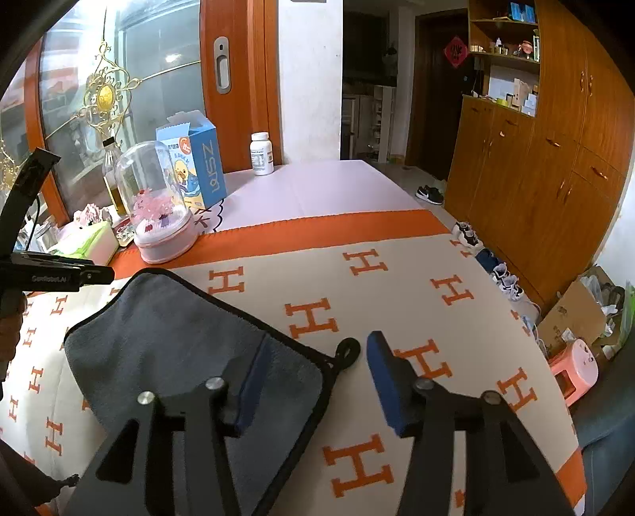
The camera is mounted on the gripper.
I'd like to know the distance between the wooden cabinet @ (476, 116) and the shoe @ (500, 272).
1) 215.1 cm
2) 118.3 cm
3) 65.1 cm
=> 2)
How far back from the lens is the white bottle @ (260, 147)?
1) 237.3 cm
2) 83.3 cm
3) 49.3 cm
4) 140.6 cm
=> 3)
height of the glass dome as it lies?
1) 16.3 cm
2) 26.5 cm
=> 1)
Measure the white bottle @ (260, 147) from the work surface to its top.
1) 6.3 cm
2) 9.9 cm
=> 2)
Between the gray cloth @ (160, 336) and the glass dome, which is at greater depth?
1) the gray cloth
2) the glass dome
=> 2)
